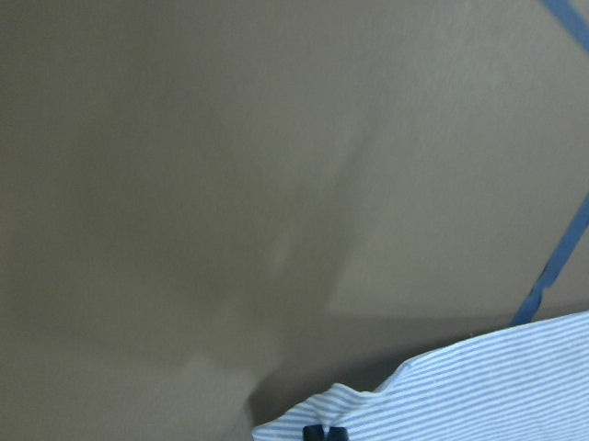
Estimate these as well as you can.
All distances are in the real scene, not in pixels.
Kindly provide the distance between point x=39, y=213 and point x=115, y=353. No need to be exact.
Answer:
I'd say 6 cm.
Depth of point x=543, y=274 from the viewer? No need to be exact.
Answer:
That's 20 cm.
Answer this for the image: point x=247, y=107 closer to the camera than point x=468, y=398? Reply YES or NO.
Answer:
YES
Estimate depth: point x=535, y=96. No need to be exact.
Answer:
Roughly 19 cm.
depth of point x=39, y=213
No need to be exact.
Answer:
Roughly 14 cm.
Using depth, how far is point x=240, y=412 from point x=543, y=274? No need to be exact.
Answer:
Approximately 15 cm.
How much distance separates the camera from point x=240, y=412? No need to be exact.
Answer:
I'd estimate 17 cm.
